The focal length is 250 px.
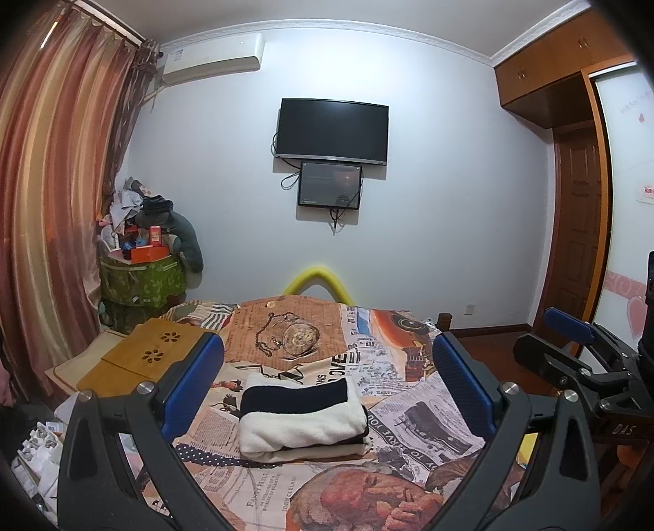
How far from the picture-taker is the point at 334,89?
1458 mm

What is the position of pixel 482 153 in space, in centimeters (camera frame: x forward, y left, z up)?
(156.4, -122.4, 86.3)

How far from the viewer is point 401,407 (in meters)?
0.45

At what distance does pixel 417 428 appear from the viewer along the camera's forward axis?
393 millimetres

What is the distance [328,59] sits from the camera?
4.592 ft

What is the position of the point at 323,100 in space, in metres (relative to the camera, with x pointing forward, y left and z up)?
(1.417, 0.025, 1.081)

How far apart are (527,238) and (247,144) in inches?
95.89

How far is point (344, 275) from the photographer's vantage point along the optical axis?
1744 millimetres

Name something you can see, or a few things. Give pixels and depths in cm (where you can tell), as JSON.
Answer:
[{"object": "wooden lap tray", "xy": [147, 355], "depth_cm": 61.8}, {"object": "dark navy band", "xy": [297, 399]}, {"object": "TV", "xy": [333, 131], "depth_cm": 146.5}, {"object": "curtains", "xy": [53, 204]}, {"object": "newspaper-print bedspread", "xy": [421, 413], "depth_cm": 42.9}]

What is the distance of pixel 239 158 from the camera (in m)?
1.55

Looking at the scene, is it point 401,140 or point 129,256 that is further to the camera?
point 401,140

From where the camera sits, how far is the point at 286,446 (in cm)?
31.3

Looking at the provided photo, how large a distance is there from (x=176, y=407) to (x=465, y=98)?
2.29 meters

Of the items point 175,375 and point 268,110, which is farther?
point 268,110

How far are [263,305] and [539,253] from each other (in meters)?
2.42

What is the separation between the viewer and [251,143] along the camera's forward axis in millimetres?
1534

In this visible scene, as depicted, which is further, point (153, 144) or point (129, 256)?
point (153, 144)

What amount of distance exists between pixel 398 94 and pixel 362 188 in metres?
0.79
